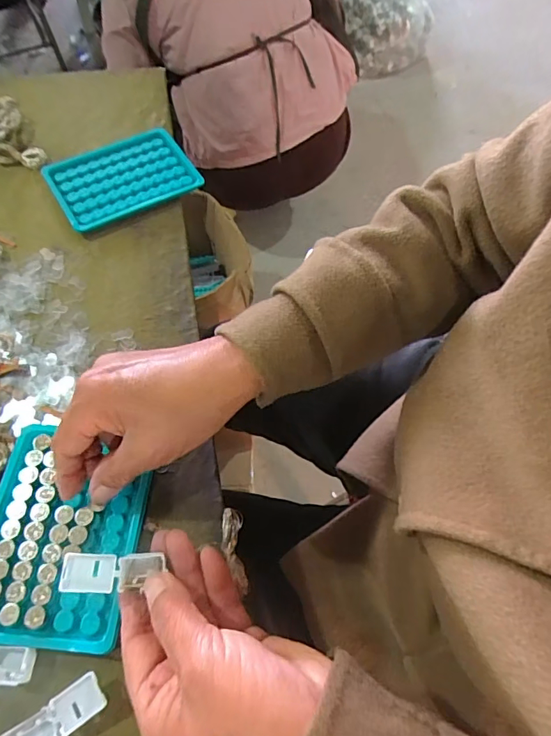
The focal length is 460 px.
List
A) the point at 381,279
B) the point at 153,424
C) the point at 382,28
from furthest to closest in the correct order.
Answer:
1. the point at 382,28
2. the point at 381,279
3. the point at 153,424

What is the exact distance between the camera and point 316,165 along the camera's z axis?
116.3 cm

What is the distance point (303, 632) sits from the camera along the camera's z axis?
417 millimetres

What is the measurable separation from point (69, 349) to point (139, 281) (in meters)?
0.08

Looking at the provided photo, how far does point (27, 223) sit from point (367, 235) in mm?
308

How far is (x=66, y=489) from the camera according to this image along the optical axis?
27.5 centimetres

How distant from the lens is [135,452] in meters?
0.25

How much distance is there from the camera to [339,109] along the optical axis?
109.4cm

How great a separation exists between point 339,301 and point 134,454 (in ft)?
0.48

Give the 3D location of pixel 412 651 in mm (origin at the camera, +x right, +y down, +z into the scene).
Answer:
(97, 200, 321)

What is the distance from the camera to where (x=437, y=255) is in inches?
11.38

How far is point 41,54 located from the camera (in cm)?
157.7

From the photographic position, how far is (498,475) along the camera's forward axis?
0.22 meters

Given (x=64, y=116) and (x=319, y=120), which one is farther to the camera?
(x=319, y=120)

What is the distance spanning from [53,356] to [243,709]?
27.3 centimetres

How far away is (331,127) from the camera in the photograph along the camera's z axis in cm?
109.1

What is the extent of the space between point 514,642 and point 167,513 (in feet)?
0.69

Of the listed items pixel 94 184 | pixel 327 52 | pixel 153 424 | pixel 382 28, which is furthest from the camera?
pixel 382 28

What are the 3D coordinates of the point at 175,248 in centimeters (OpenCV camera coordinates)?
(-9.1, -10.9, 41.2)

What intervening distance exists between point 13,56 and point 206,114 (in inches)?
42.44

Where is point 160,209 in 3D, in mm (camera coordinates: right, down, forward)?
(-109, -149, 429)

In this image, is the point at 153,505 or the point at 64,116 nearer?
the point at 153,505

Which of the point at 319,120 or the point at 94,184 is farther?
the point at 319,120
